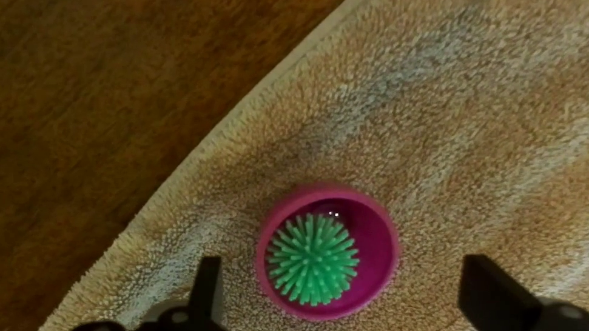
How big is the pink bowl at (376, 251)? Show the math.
True size ≈ 6.0 cm
Edge pixels: (297, 317), (355, 190)
Size in the image = √((355 - 297)² + (317 - 190)²) = 140 px
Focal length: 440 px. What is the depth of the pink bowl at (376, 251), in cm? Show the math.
Distance from the camera = focal length · true size / size in the image = 440 · 6.0 / 140 = 18.9 cm
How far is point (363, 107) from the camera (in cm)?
18.8
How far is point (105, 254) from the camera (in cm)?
19.8
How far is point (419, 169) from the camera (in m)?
0.20
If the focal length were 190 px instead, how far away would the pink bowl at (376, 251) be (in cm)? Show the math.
Distance from the camera = focal length · true size / size in the image = 190 · 6.0 / 140 = 8.1 cm
